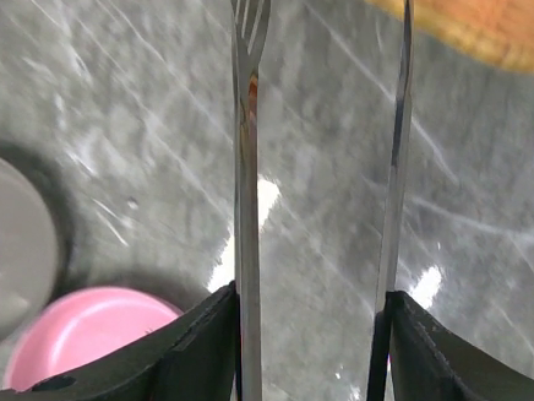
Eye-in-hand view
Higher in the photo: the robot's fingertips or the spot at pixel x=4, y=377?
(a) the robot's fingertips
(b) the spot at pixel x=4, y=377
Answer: a
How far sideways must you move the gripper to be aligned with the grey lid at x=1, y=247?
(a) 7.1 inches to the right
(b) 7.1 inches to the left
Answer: b
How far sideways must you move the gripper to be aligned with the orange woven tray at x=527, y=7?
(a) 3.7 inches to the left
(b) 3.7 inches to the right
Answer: b
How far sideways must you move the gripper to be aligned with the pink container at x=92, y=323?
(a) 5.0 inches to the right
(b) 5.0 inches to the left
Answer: b
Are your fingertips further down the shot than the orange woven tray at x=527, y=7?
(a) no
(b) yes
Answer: b
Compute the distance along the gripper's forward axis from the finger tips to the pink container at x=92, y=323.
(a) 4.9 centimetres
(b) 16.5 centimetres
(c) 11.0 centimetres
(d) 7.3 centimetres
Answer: a
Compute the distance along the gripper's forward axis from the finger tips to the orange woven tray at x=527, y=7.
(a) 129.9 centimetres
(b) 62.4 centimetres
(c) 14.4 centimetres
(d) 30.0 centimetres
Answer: c
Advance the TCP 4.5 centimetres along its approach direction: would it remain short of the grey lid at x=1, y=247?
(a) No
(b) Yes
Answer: b
